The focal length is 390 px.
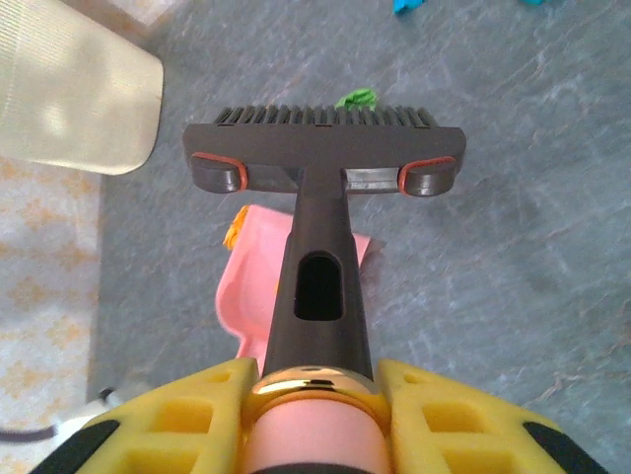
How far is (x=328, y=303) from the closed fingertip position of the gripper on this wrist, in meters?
0.019

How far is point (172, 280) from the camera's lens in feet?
1.795

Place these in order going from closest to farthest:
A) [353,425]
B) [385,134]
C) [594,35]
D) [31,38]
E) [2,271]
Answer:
[353,425]
[385,134]
[594,35]
[31,38]
[2,271]

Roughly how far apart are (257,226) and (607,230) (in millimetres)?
309

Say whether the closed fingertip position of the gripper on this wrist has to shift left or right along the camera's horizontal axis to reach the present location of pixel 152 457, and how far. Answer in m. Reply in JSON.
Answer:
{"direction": "left", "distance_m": 0.027}

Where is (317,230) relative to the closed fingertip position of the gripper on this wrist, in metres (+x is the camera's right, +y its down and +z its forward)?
(-0.001, -0.036, 0.029)

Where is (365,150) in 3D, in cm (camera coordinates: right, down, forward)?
(2.2, -4.0, 18.6)

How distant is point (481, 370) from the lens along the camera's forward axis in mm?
273

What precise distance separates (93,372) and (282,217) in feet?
1.708

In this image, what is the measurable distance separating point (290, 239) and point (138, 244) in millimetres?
575

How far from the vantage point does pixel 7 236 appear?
662 millimetres

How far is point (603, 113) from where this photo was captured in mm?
246

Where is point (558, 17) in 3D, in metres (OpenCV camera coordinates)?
(0.169, -0.153, 0.271)

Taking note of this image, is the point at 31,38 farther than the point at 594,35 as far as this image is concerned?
Yes

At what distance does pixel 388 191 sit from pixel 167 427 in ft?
0.439

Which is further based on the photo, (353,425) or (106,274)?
(106,274)

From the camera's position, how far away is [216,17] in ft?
1.850

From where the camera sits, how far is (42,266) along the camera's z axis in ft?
2.277

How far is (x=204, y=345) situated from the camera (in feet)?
1.579

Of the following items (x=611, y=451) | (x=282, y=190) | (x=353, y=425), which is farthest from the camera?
(x=611, y=451)

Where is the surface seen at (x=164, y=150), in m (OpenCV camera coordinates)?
(-0.247, -0.132, 0.611)

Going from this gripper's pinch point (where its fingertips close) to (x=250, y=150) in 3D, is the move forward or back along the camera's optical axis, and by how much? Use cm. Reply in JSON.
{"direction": "forward", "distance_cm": 9.2}

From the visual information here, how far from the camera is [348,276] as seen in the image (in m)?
0.107

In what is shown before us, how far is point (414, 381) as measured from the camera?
0.081 m

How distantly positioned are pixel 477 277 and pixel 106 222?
674mm

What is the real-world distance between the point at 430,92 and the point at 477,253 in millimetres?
143

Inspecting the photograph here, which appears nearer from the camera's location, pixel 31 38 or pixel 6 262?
pixel 31 38
